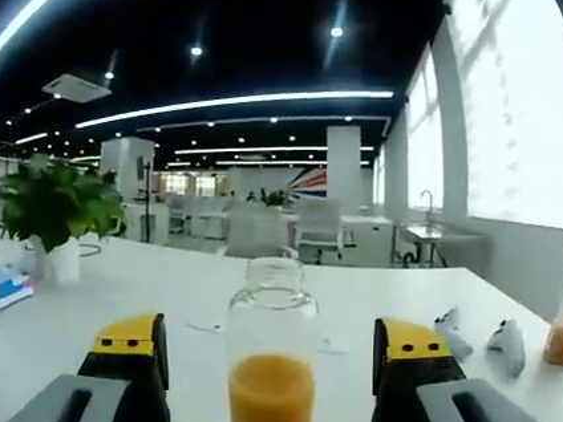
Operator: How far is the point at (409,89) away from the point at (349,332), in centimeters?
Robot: Around 416.5 centimeters.
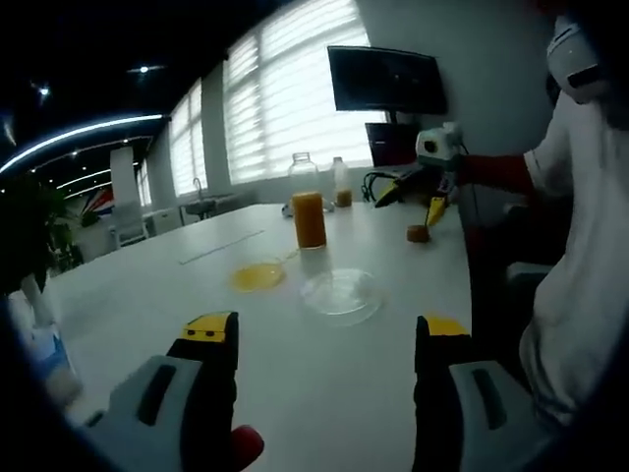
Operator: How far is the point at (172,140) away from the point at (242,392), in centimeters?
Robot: Around 442.7 centimeters.
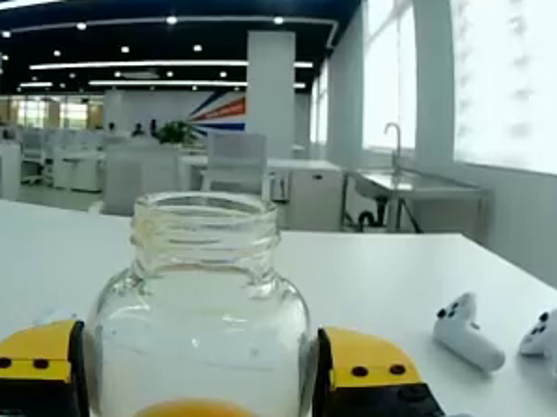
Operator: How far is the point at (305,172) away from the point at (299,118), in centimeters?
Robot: Around 230.9 centimeters.
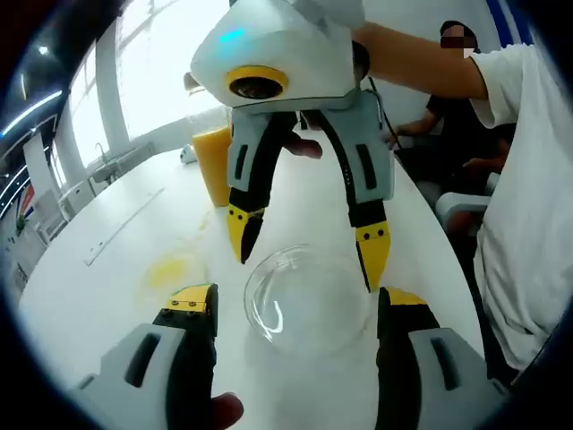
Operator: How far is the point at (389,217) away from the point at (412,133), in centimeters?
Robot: Around 92.7 centimeters.
